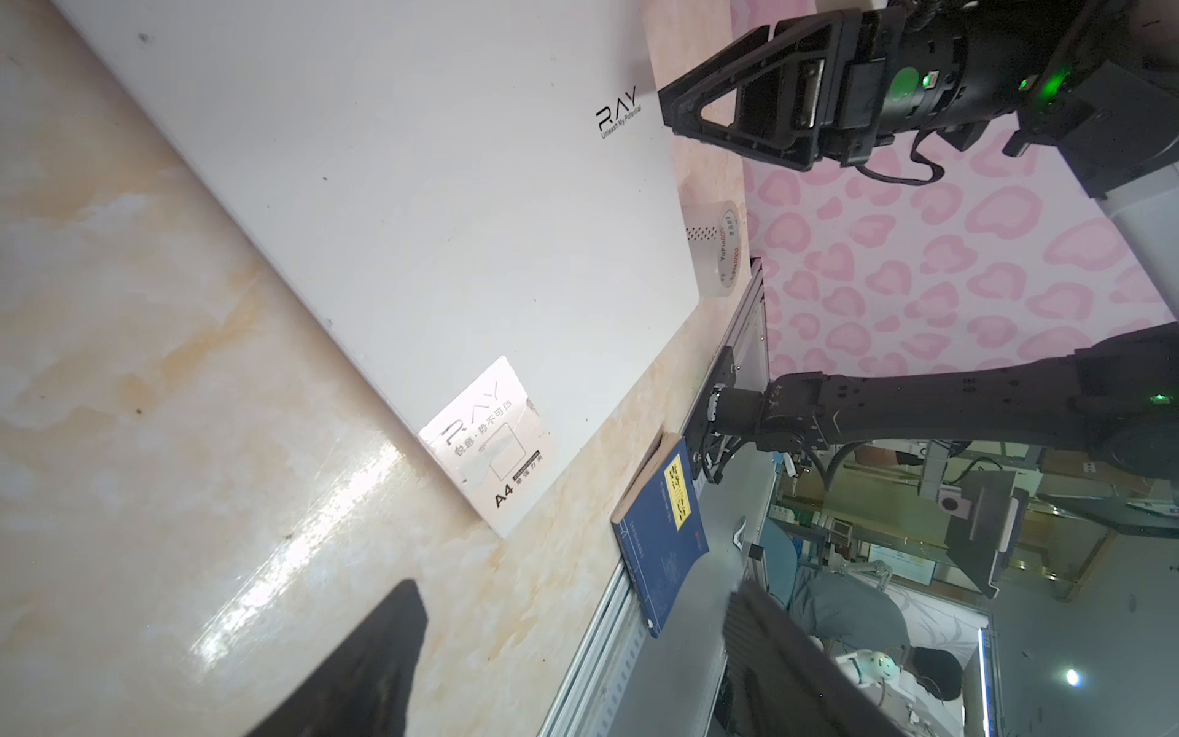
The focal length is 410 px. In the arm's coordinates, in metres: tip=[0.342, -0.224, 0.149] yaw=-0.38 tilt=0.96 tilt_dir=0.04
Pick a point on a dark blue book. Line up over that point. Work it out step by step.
Dark blue book: pixel (657, 523)
Going straight down, the gripper lands at: (311, 468)
Error right in the picture: about 0.323 m
Error up in the picture: about -0.150 m
Picture right, in the arm's axes = (cos(yaw), sin(yaw)) = (cos(-0.38), sin(-0.38)) = (0.929, -0.371)
Picture up, in the arm's axes = (-sin(yaw), cos(yaw)) = (0.371, 0.929)
Move = error right * picture right + error up * picture up = 0.323 * (0.929, -0.371) + (-0.150) * (0.371, 0.929) = (0.244, -0.259) m
Goal = tip + move = (0.342, -0.224) + (0.244, -0.259) = (0.586, -0.483) m
Length of the move = sqrt(0.244^2 + (-0.259)^2) = 0.356 m
Lined up before moving (within 0.02 m)? 0.356 >= 0.02, so no
